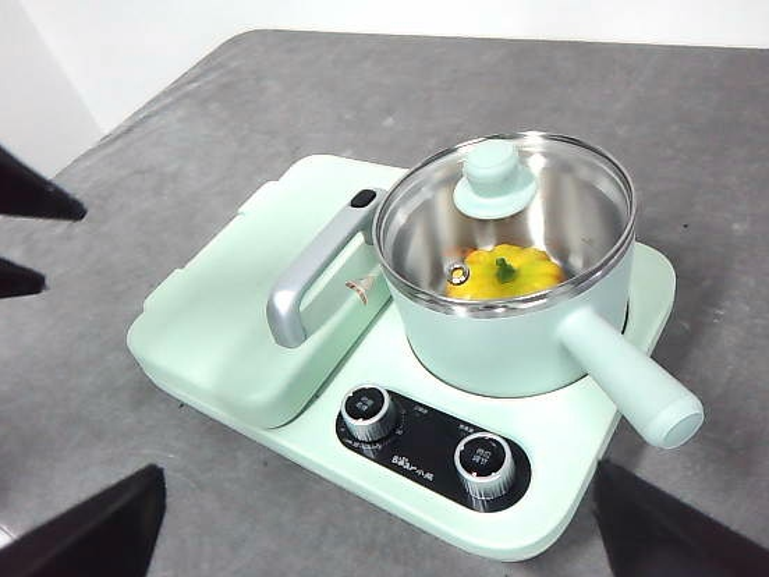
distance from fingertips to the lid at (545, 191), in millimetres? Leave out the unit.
322

